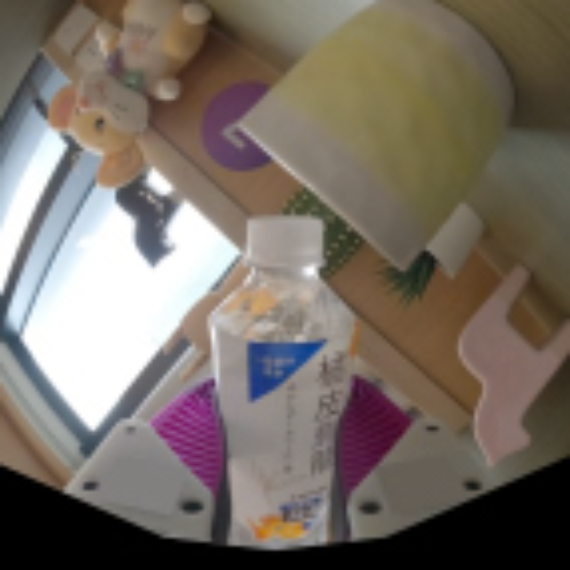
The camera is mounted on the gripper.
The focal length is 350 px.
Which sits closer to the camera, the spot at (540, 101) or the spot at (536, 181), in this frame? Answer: spot at (540, 101)
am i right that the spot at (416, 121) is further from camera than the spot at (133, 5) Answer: No
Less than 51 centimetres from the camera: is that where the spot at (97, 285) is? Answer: No
